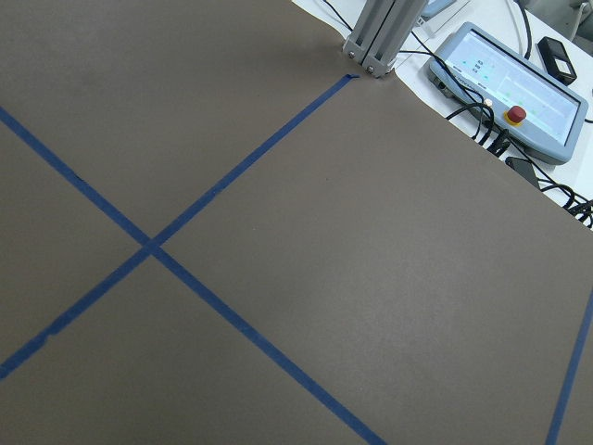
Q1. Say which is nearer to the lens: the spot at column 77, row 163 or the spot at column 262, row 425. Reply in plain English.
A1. I'd say the spot at column 262, row 425.

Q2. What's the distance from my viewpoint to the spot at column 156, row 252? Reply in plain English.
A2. Approximately 37.5 centimeters.

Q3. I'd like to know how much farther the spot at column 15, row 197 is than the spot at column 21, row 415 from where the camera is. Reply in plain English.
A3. It's 7.1 centimeters deeper.

